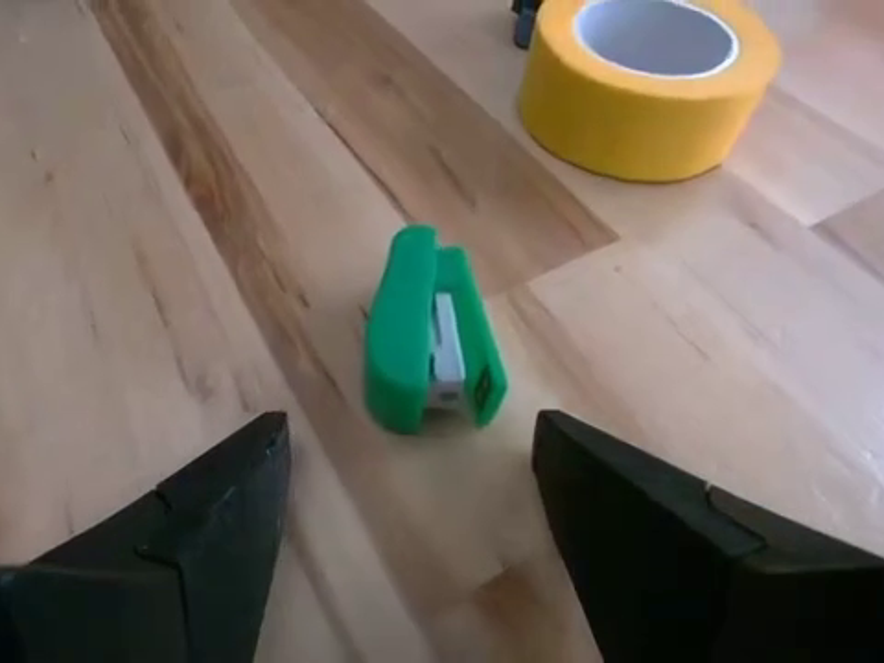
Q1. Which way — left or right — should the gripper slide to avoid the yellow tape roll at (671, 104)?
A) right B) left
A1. B

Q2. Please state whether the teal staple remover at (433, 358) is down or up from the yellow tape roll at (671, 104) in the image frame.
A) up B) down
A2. B

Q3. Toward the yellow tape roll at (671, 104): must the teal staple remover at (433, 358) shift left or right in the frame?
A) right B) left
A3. A

